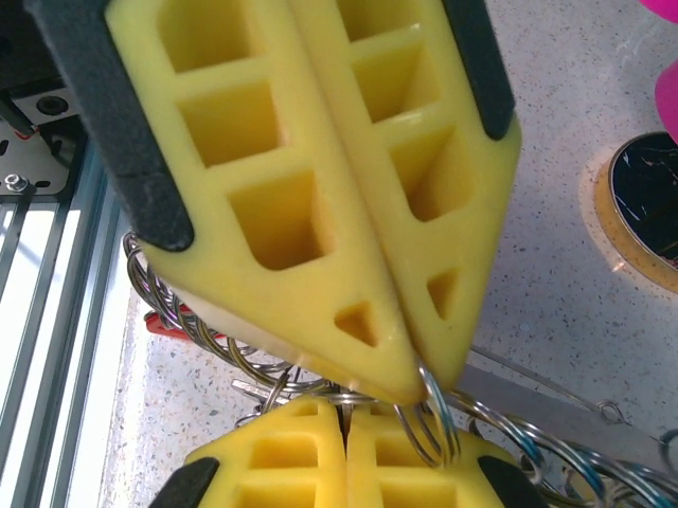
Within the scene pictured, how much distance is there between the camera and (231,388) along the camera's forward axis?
0.875 ft

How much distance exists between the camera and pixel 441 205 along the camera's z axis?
61 millimetres

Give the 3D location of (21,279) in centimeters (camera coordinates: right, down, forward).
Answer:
(-22.4, 1.5, 28.9)

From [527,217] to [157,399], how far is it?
1.010 ft

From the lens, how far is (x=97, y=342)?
0.277m

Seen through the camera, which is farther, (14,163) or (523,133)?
(523,133)

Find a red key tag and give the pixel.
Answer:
(158, 325)

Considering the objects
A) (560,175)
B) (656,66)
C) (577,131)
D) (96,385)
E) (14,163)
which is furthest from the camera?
(656,66)

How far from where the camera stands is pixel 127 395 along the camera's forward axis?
0.261 meters

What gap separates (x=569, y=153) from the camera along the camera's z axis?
0.375m

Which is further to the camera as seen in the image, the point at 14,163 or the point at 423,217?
the point at 14,163

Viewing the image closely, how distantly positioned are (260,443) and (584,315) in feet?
1.007

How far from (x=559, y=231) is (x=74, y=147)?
0.398 m

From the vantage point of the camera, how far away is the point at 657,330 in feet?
1.004

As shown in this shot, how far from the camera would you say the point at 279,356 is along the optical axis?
0.178 ft

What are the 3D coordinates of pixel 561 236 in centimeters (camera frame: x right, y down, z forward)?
(18.0, -1.8, 33.6)

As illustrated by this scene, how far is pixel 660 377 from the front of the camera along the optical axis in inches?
11.43

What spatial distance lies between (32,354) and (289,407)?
27.1cm
